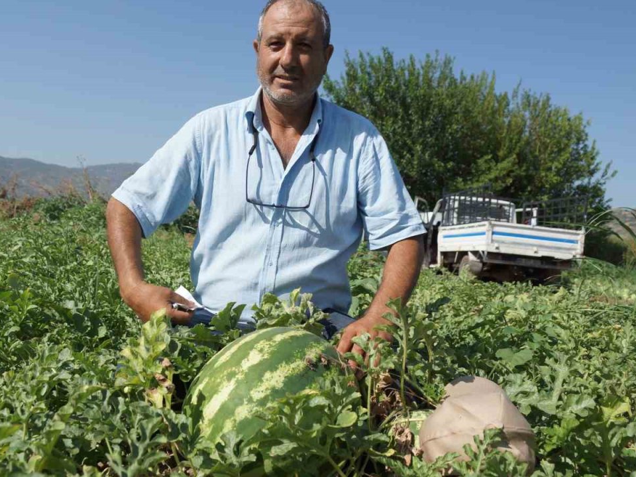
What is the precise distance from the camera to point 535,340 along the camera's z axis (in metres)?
2.79

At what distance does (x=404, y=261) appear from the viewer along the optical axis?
9.23ft

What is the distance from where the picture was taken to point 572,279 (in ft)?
29.7

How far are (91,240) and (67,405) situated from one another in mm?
6741

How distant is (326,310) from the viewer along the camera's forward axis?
2.93 m

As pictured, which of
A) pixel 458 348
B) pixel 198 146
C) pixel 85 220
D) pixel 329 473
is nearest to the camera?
pixel 329 473

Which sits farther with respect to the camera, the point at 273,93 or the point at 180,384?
the point at 273,93

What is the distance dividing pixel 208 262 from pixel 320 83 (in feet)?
3.54

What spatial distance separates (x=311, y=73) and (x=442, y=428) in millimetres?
1923

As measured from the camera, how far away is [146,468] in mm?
1344

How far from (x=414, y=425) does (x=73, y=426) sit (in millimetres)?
936

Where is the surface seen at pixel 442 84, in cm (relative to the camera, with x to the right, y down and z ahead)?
(595, -740, 3017)

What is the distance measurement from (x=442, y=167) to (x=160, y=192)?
2715 cm

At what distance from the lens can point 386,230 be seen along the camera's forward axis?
2.94 meters

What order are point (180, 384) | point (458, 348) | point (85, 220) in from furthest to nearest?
point (85, 220)
point (458, 348)
point (180, 384)

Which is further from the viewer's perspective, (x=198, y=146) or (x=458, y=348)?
(x=198, y=146)

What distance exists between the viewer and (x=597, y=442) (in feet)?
5.72

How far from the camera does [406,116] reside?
94.2 ft

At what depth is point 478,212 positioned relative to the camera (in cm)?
1663

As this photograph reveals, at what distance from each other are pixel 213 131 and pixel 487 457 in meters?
2.10

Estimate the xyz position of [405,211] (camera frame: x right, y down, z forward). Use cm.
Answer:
(41, -13, 297)

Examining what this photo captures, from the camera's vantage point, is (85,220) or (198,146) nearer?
(198,146)

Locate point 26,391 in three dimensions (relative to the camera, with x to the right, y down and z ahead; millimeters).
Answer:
(-795, 417, 1653)
